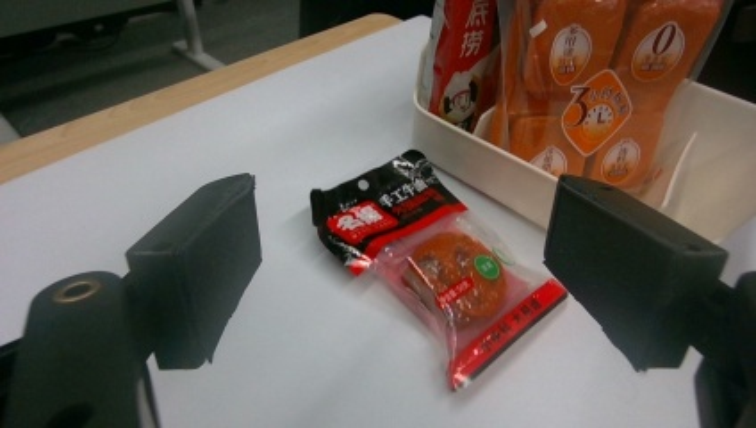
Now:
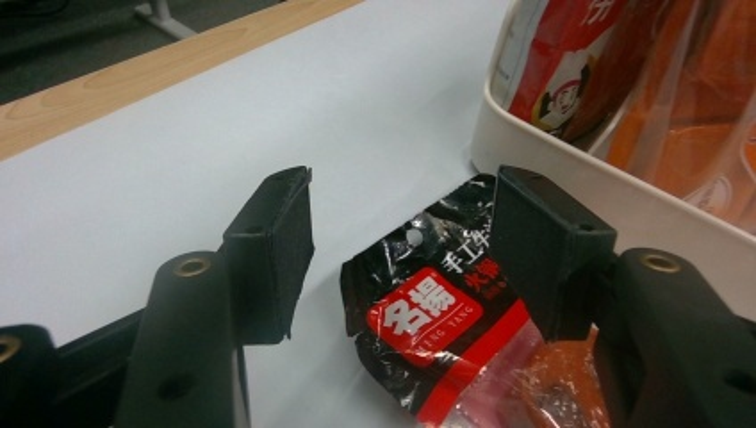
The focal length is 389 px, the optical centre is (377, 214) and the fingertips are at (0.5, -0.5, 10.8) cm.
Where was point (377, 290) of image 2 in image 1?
[335, 210]
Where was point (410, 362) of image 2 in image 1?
[348, 243]
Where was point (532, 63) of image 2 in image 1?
[435, 79]
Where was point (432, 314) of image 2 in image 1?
[366, 223]
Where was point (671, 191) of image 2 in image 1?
[523, 157]
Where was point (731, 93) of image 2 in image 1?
[541, 97]
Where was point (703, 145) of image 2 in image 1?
[537, 128]
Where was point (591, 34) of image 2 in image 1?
[470, 62]
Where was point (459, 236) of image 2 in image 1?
[392, 186]
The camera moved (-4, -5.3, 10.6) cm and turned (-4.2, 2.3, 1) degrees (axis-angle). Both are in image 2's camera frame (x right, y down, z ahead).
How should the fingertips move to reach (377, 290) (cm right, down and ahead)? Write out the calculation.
In image 1: (335, 210)
Lens distortion: small
Corrected for the turn = (335, 210) rotated by (4.2, -2.3, -1) degrees = (319, 182)
Disparity in y = 182 - 290 = -108 px
Pixels from centre = 182 - 214 = -32 px
Depth = (focal length · move down - pixels from centre · move ahead) / disparity = (389 · (-5.3) - (-32) · 10.6) / (-108) = (-2061.7 - (-339.2)) / (-108) = -1722.5 / (-108) = 15.9 cm
Right of the camera = (x - centre x) · depth / focal length = (377 - 377) · 15.9 / 389 = 0.0 cm
Down from the camera = (y - centre y) · depth / focal length = (290 - 214) · 15.9 / 389 = 3.1 cm
From the fingertips = (right, down, depth) - fingertips = (0.0, 3.1, 15.9) - (0.5, -0.5, 10.8) = (-0.5, 3.6, 5.1) cm
Between the fingers? no
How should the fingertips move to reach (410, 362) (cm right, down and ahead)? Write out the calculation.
In image 1: (348, 243)
Lens distortion: small
Corrected for the turn = (348, 243) rotated by (4.2, -2.3, -1) degrees = (333, 215)
Disparity in y = 215 - 362 = -147 px
Pixels from centre = 215 - 214 = 1 px
Depth = (focal length · move down - pixels from centre · move ahead) / disparity = (389 · (-5.3) - 1 · 10.6) / (-147) = (-2061.7 - 10.6) / (-147) = -2072.3 / (-147) = 14.1 cm
Right of the camera = (x - centre x) · depth / focal length = (410 - 377) · 14.1 / 389 = 1.2 cm
Down from the camera = (y - centre y) · depth / focal length = (362 - 214) · 14.1 / 389 = 5.4 cm
From the fingertips = (right, down, depth) - fingertips = (1.2, 5.4, 14.1) - (0.5, -0.5, 10.8) = (0.7, 5.9, 3.3) cm
Between the fingers? no
